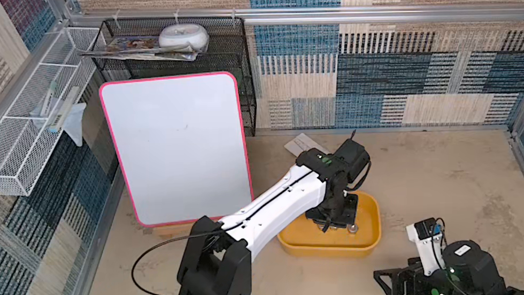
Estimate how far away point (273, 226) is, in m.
0.573
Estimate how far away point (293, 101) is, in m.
1.185
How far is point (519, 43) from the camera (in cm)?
105.5
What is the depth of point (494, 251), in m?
0.974
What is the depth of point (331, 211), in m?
0.771
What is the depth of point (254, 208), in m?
0.581
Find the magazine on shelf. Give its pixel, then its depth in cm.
(134, 46), 93.4 cm
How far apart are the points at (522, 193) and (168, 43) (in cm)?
96.7
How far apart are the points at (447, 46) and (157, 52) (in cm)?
71.5
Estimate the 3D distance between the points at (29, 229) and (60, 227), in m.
0.101
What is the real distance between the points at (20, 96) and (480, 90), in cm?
112.4
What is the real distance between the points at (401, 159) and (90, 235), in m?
0.861
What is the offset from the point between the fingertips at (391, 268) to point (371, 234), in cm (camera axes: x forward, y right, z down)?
20.8, -0.7, -3.3
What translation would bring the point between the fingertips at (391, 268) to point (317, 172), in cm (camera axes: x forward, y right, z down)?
-14.6, -14.8, -18.8
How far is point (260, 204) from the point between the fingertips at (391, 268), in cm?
34.2
